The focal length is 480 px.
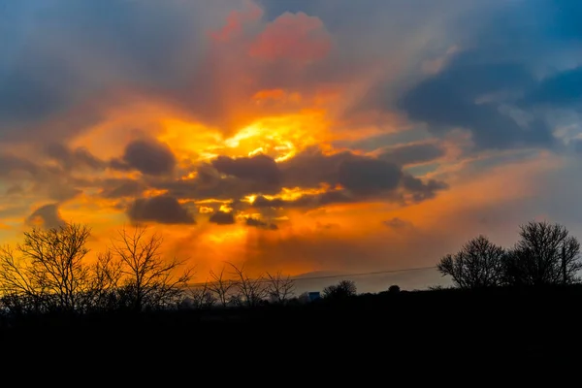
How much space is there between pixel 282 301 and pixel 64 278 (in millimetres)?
14809

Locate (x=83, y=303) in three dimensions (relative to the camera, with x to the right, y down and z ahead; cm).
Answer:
(-1061, 559, 2434)

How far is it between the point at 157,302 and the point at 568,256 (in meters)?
74.3

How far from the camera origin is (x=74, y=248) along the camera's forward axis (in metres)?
32.8

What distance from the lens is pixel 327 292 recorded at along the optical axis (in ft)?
183

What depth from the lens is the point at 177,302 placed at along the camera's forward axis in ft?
88.0

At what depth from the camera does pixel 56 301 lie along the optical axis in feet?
81.4

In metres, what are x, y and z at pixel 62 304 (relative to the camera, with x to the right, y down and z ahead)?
(-11.96, 5.76, 24.89)

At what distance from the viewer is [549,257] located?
7669 centimetres

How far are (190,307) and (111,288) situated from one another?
14.4ft

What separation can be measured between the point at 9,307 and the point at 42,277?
8962mm

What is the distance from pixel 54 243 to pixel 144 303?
11.3 metres

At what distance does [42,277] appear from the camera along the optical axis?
98.8 feet

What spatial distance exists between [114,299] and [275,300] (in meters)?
8.75

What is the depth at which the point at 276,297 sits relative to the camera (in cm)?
2780

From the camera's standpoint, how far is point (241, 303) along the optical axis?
2783 cm

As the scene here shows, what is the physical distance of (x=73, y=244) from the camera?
108 ft

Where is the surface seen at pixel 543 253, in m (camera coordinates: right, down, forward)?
(41.50, 9.80, 78.06)
